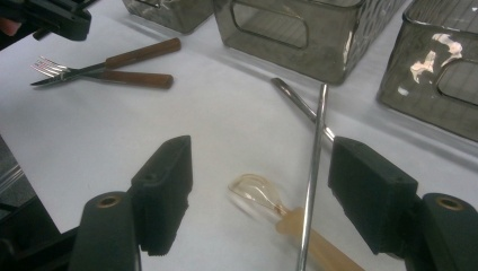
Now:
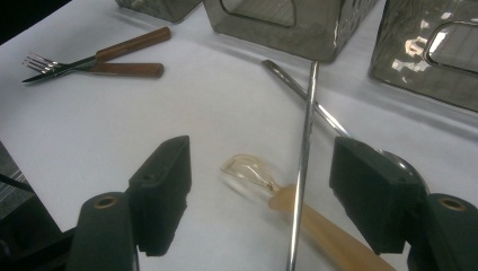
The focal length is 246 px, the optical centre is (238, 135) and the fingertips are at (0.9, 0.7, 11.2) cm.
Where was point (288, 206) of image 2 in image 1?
[295, 230]
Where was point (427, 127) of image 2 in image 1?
[434, 156]
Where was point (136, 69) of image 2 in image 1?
[146, 79]
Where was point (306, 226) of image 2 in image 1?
[312, 251]
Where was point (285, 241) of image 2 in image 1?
[292, 265]
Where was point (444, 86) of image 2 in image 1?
[451, 116]
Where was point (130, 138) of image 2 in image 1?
[137, 149]
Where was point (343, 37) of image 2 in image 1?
[353, 60]
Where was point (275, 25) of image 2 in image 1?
[286, 45]
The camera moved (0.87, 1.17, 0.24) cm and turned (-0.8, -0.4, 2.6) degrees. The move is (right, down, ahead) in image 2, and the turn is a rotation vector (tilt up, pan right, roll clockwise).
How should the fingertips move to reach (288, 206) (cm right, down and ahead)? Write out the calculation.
In image 1: (295, 230)
Lens distortion: small
Without the rotation = (295, 230) rotated by (0.8, 0.4, -2.6) degrees = (301, 224)
Shift in y = 224 - 206 = 18 px
Pixels from centre = 224 - 135 = 89 px
Depth = (focal length × move down - pixels from centre × move ahead) / shift = (246 × 1.17 - 89 × 0.24) / 18 = (287.82 - 21.36) / 18 = 266.46 / 18 = 14.8 cm
Right of the camera = (x - centre x) × depth / focal length = (288 - 238) × 14.8 / 246 = 3.0 cm
Down from the camera = (y - centre y) × depth / focal length = (206 - 135) × 14.8 / 246 = 4.3 cm
Offset = (right, down, depth) - fingertips = (3.0, 4.3, 14.8) - (0.9, 0.7, 11.2) = (2.1, 3.6, 3.6) cm
Between the fingers? no
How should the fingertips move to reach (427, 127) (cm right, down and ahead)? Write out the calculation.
In image 1: (434, 156)
Lens distortion: small
Without the rotation = (434, 156) rotated by (0.8, 0.4, -2.6) degrees = (437, 144)
Shift in y = 144 - 127 = 17 px
Pixels from centre = 144 - 135 = 9 px
Depth = (focal length × move down - pixels from centre × move ahead) / shift = (246 × 1.17 - 9 × 0.24) / 17 = (287.82 - 2.16) / 17 = 285.66 / 17 = 16.8 cm
Right of the camera ≈ 13.1 cm
Down from the camera ≈ -0.6 cm
Offset = (right, down, depth) - fingertips = (13.1, -0.6, 16.8) - (0.9, 0.7, 11.2) = (12.2, -1.3, 5.6) cm
Between the fingers? no
